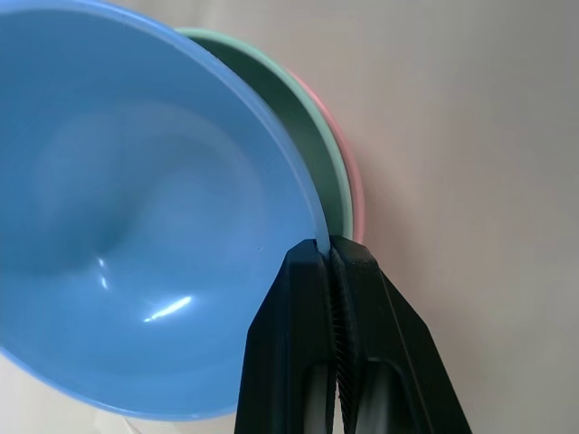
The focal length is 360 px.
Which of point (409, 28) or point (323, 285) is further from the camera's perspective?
point (409, 28)

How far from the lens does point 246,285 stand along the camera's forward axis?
0.444ft

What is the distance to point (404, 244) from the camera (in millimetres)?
180

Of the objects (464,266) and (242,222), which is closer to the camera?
(242,222)

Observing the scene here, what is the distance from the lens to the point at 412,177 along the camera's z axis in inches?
6.90

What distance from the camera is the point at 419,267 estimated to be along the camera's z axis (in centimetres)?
17.9

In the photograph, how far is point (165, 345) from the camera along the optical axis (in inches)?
5.73

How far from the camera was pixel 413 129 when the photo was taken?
173mm

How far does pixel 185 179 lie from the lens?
0.134 m

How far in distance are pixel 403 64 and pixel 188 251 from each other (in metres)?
0.133

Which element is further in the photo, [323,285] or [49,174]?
[49,174]

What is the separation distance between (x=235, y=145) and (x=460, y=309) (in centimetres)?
13.6

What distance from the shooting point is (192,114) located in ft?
0.385

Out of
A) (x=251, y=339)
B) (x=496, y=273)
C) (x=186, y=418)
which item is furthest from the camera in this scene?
(x=496, y=273)

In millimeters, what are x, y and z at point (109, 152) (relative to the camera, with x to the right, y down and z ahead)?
(-68, -25, 134)

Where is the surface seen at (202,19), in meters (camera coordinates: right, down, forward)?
(-0.052, -0.119, 0.210)

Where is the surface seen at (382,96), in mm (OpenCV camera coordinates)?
(46, -61, 177)

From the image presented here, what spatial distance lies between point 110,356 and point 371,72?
0.176 metres

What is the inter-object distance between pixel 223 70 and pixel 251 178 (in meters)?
0.052

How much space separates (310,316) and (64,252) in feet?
0.424

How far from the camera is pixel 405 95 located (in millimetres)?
173

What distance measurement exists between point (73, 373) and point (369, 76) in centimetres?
18.6

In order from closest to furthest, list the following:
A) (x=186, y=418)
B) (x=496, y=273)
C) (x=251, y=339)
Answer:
1. (x=251, y=339)
2. (x=186, y=418)
3. (x=496, y=273)
